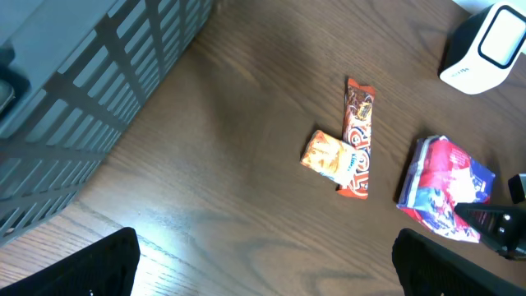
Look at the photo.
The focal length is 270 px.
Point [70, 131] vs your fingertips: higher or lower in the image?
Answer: higher
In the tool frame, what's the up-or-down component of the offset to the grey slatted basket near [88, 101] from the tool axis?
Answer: up: 22 millimeters
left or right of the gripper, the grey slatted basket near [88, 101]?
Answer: left
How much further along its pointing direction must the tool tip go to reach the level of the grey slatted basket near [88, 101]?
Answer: 106 millimeters
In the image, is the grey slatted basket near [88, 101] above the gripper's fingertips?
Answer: yes
